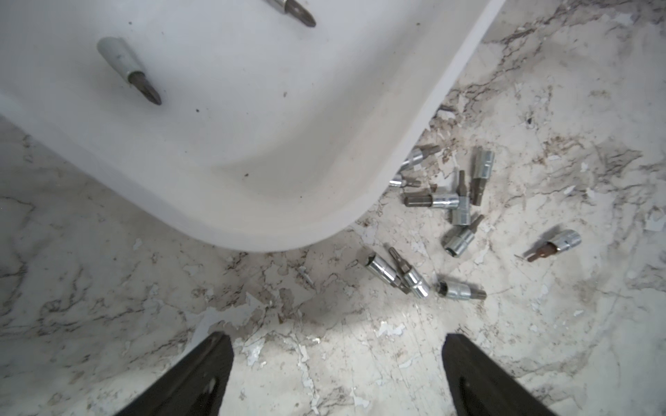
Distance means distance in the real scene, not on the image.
the spot at <452, 362> ↔ the spot at <120, 214> distance: 16.9 cm.
camera-to-spot at <146, 377> distance: 12.3 cm.
closer to viewer the spot at <120, 214> vs the spot at <552, 190>: The spot at <120, 214>.
the spot at <558, 176> depth from viewpoint: 17.4 cm.
distance between the spot at <552, 190> and the spot at <558, 176>: 1.2 cm.
depth order the spot at <452, 362> vs the spot at <532, 81> - farther: The spot at <532, 81>.
the spot at <501, 51> distance from the spot at <146, 377>: 29.2 cm.
the spot at <501, 51> distance from lens: 16.7 cm.
